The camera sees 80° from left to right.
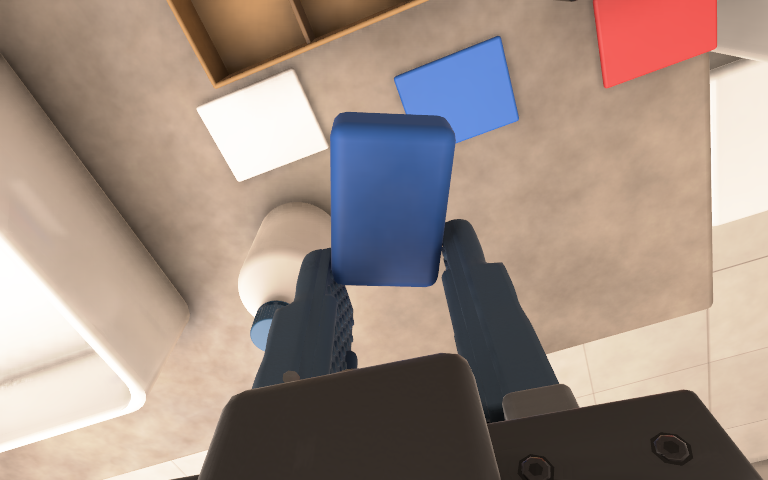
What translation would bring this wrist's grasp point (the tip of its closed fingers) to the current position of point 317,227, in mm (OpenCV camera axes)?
(-67, -22, 280)

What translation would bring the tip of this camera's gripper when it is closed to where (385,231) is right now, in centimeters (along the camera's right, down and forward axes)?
(-0.3, -1.2, -2.5)

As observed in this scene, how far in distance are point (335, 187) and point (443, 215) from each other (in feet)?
0.105

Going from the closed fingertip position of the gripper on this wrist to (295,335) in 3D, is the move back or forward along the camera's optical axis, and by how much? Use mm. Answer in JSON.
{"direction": "back", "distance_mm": 43}

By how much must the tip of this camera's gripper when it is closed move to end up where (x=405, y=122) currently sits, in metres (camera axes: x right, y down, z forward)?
(0.002, -0.041, -0.036)

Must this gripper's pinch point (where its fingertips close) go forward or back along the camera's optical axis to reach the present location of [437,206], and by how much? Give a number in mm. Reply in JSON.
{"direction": "back", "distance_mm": 29}

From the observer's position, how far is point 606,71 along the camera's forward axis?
41.3 centimetres

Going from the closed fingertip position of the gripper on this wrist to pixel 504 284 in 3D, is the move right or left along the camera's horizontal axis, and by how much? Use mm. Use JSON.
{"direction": "right", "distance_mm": 27}

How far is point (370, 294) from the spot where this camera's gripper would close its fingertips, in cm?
38.2

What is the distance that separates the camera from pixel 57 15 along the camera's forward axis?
1.261ft

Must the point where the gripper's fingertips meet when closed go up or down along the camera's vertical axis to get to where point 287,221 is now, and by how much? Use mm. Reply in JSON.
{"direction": "up", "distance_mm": 27}

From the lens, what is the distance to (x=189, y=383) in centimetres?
59.8

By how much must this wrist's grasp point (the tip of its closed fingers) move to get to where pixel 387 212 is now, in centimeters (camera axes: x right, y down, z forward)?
(-0.2, -1.8, -2.8)

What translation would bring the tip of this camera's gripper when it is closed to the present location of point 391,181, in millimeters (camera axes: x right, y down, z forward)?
(-1, -26, -33)

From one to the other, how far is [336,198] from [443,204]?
0.030 meters

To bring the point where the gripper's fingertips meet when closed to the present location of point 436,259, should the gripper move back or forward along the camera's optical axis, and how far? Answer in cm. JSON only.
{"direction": "back", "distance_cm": 1.9}

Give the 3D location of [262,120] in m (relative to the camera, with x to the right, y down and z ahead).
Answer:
(-0.114, -0.112, 0.426)

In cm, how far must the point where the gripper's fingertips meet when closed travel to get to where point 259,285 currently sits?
24.8

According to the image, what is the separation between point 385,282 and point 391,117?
50 mm

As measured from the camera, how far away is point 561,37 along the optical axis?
403 millimetres
